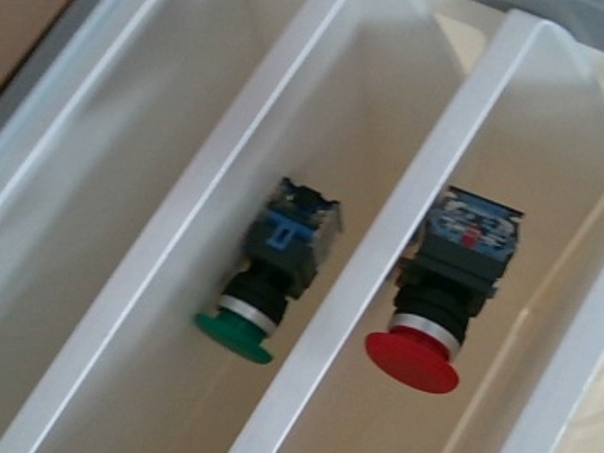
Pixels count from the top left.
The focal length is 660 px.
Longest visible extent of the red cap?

around 3.7 centimetres

